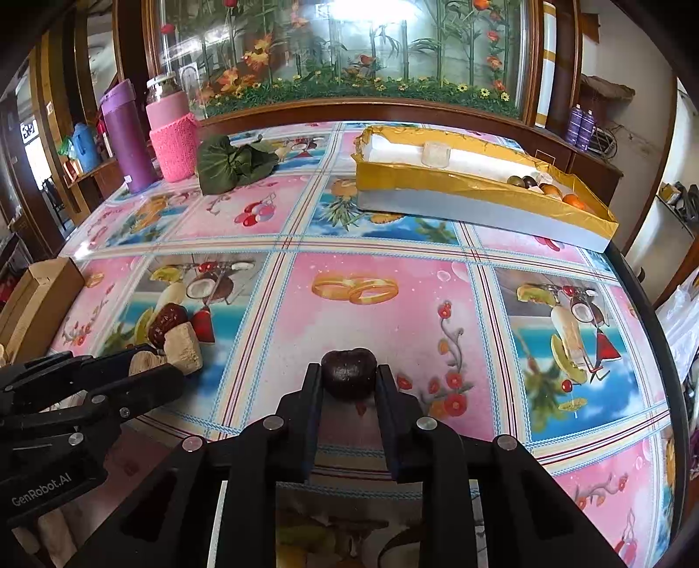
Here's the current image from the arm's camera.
Q: Is the camera closer to the tablecloth at (393, 315) than to the spot at (177, 180)?
A: yes
Q: Is it more than 140 mm from the camera to the spot at (168, 243)?
A: yes
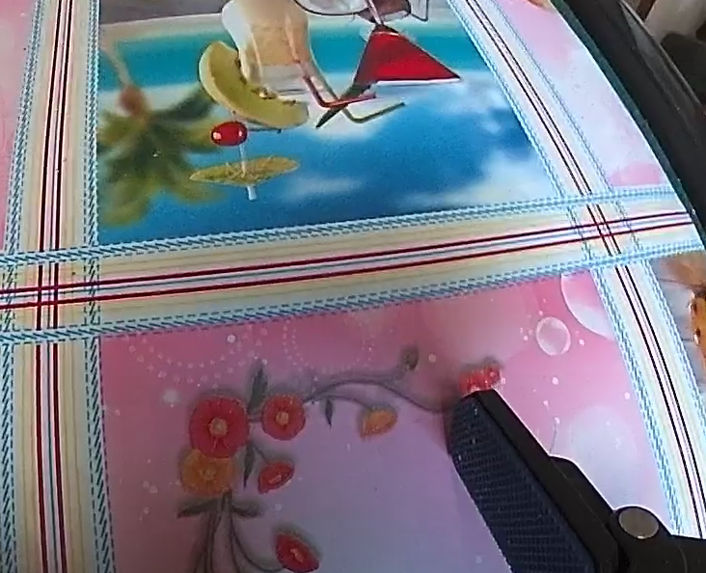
Q: Is it more than 50 mm from the camera to the spot at (5, 358)?
A: yes
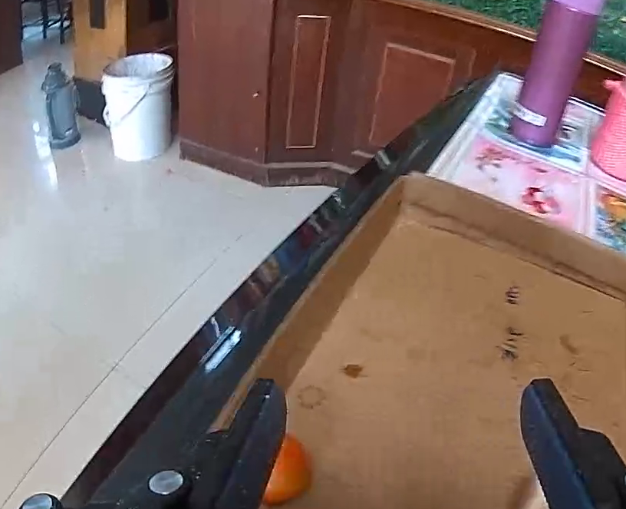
Q: Is it more than 600 mm from the camera to the shallow cardboard tray at (522, 225)?
A: no
